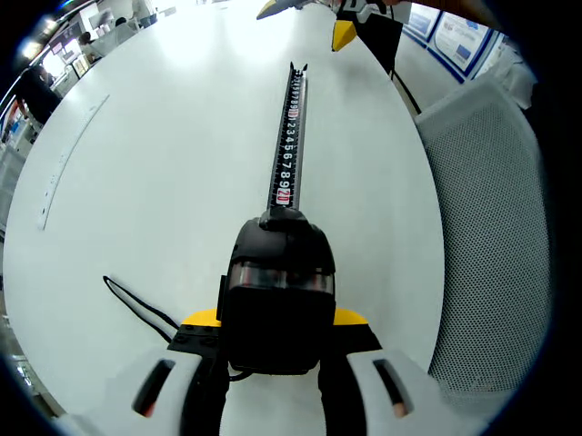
Input: What's the camera's distance to pixel (124, 174)?
Output: about 15.4 centimetres
Input: Taking 40 centimetres as the threshold, is pixel (186, 181) beyond it from the camera? Write 1 for yes and 0 for no.
Output: 0
Input: Measure how far pixel (316, 213) and pixel (194, 175) are from each other.
Output: about 11.4 centimetres
